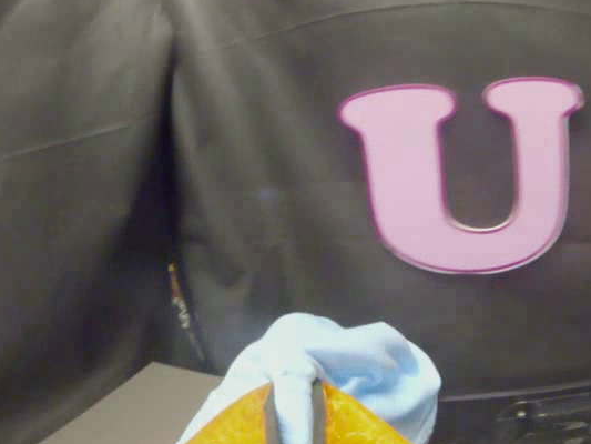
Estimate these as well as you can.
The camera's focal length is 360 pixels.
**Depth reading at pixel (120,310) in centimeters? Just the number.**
54.2

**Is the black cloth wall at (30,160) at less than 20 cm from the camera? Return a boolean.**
False

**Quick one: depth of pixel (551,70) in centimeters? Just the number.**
34.7

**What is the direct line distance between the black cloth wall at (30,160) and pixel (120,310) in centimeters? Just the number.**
31.3

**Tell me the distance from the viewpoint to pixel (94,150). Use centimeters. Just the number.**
47.9

